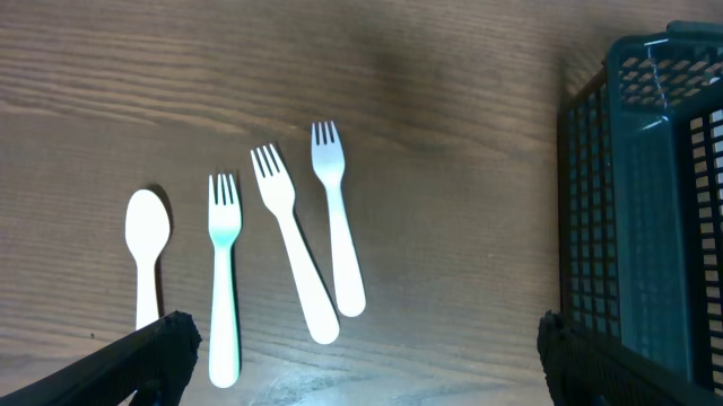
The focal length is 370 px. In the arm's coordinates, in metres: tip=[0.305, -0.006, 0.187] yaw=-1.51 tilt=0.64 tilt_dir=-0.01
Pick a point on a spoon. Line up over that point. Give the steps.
Spoon: at (148, 244)
Where the gripper would land: (350, 290)
Gap right in the picture ≈ -0.158 m
Gap up in the picture ≈ 0.035 m
Picture right, in the arm's axes = (cos(yaw), sin(yaw)) = (cos(-1.51), sin(-1.51)) = (0.061, -0.998)
Picture up, in the arm's axes = (-sin(yaw), cos(yaw)) = (0.998, 0.061)
Move = gap right · picture right + gap up · picture up = -0.158 · (0.061, -0.998) + 0.035 · (0.998, 0.061) = (0.025, 0.160) m
Goal = tip + move = (0.305, -0.006) + (0.025, 0.160) = (0.330, 0.154) m
Length of the move = √(0.025² + 0.160²) = 0.162 m
Lined up already (within 0.02 m)? 0.162 ≥ 0.02, so no
